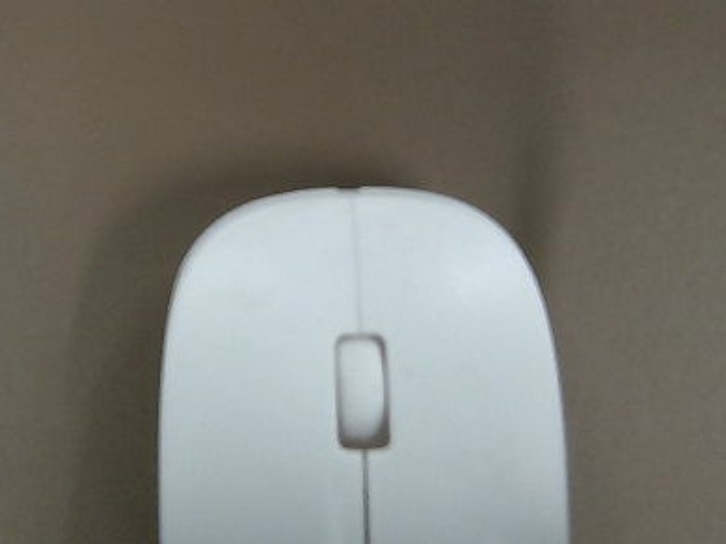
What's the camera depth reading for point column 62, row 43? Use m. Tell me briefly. Roughly 0.136 m.
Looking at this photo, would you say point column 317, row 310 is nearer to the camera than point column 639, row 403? Yes.
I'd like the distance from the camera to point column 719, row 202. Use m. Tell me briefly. The depth is 0.147 m.
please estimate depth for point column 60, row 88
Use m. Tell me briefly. It's about 0.137 m away.
